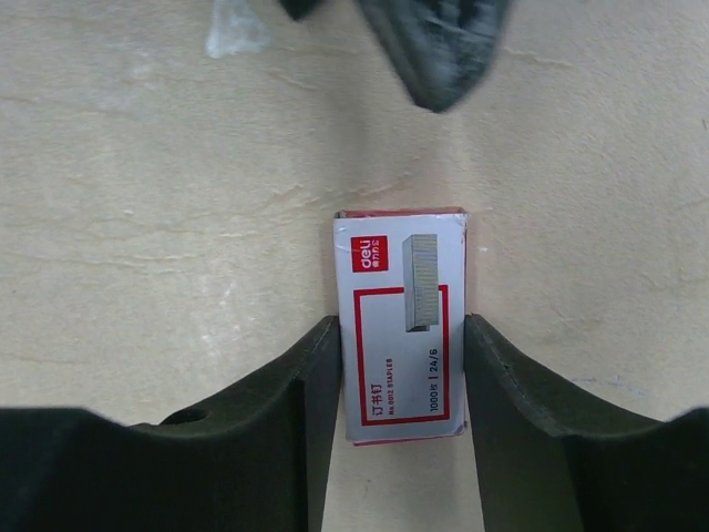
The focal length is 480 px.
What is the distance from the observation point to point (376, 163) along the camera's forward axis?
0.143 meters

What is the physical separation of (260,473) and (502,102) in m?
0.119

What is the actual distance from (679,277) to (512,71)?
0.291 feet

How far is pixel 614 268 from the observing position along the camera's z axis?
0.492 feet

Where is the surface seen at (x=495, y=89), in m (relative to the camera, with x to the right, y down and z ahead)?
(0.042, -0.052, 0.138)

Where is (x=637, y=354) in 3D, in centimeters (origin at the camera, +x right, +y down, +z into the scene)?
(9.9, 3.1, 15.7)

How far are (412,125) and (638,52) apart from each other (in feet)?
0.234

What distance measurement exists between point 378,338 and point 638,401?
10.1cm

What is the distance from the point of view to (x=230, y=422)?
0.068 m

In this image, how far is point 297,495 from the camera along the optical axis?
0.088m

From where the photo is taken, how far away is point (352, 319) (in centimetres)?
13.8

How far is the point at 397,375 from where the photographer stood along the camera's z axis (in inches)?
5.52

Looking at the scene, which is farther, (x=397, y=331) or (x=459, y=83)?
(x=397, y=331)

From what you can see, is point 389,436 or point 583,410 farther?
point 389,436

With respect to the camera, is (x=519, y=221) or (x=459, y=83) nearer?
(x=459, y=83)

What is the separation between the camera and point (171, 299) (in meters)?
0.153

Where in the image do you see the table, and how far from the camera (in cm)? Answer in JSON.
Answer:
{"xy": [95, 222], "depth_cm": 14.8}

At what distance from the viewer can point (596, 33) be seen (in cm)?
13.4
